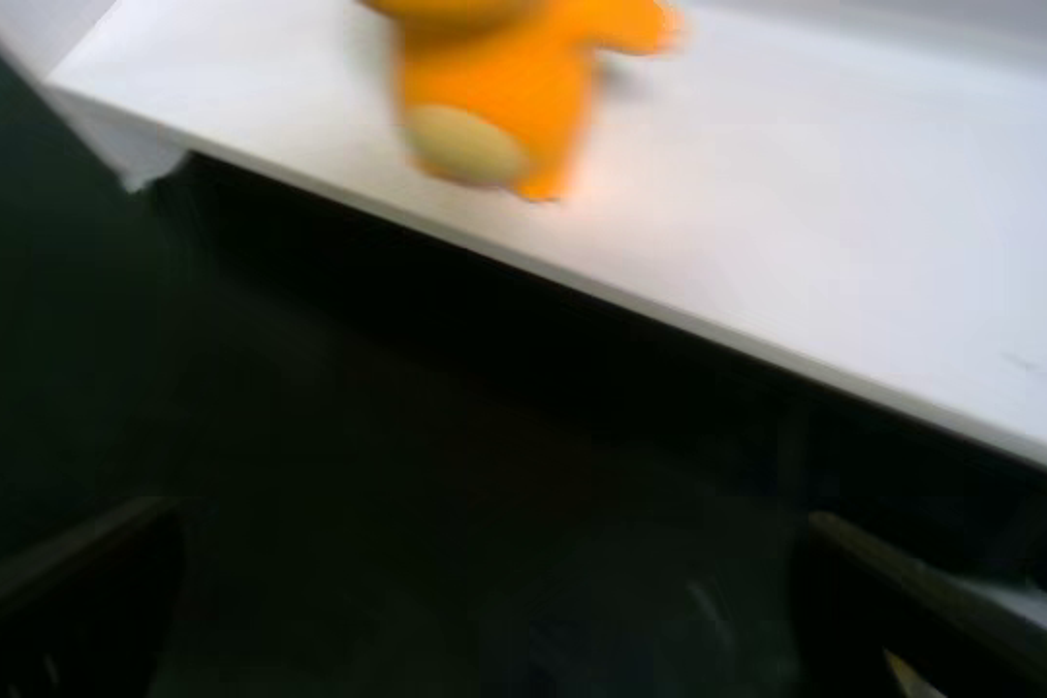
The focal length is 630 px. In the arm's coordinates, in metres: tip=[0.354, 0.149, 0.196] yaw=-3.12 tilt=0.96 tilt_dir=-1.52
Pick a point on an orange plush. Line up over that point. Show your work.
Orange plush: at (514, 78)
Where the gripper would land: (493, 649)
Error right in the image ≈ 0.010 m
Error up in the image ≈ 0.137 m
Image right, in the arm's axes = (cos(yaw), sin(yaw)) = (cos(-3.12), sin(-3.12)) = (-1.000, -0.022)
Image up, in the arm's axes = (-sin(yaw), cos(yaw)) = (0.022, -1.000)
Move = error right × image right + error up × image up = 0.010 × (-1.000, -0.022) + 0.137 × (0.022, -1.000) = (-0.007, -0.137) m
Target = tip + move = (0.354, 0.149) + (-0.007, -0.137) = (0.347, 0.012) m
Distance to move = √((-0.007)² + (-0.137)²) = 0.137 m
Lined up before the move (within 0.02 m)? 0.137 ≥ 0.02, so no
